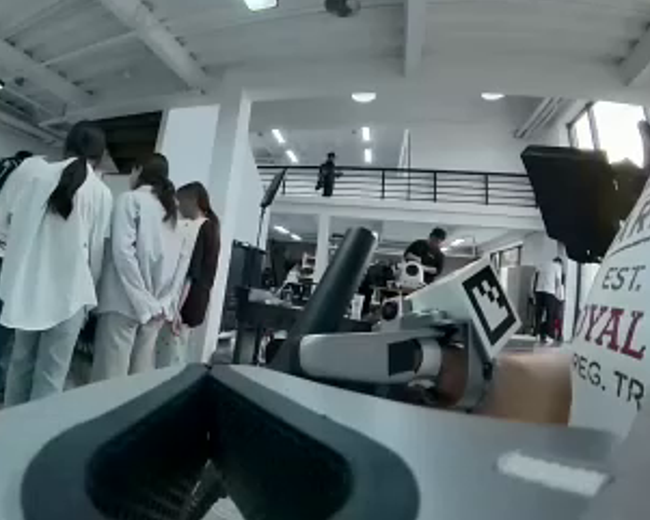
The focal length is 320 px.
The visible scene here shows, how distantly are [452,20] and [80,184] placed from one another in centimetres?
252.2

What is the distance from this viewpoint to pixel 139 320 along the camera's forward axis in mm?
1249

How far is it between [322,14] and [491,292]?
2394mm

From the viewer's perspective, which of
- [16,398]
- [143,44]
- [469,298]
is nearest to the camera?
[469,298]

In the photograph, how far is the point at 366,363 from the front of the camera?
0.673 feet

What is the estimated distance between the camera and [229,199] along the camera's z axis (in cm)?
255.1

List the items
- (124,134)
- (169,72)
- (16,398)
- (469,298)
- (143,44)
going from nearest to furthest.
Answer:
(469,298)
(16,398)
(143,44)
(169,72)
(124,134)

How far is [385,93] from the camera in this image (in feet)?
8.316

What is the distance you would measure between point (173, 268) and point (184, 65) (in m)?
1.956

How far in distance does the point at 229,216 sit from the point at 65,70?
2.457 m

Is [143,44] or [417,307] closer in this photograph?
[417,307]

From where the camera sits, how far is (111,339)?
120.7cm

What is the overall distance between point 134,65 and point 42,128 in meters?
2.151

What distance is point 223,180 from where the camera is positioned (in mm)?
2510

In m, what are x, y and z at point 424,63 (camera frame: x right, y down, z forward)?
(0.888, -1.507, 2.440)

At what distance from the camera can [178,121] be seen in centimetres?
290.7

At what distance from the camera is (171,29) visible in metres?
1.943

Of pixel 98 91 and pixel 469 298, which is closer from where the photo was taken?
pixel 469 298

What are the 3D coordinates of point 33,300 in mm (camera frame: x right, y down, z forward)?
(-1016, 197, 863)

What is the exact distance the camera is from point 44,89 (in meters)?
2.393

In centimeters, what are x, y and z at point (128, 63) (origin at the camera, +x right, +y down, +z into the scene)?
(-175.3, -188.4, 232.5)

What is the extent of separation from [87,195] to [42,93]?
321.1cm

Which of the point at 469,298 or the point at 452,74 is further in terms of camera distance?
the point at 452,74
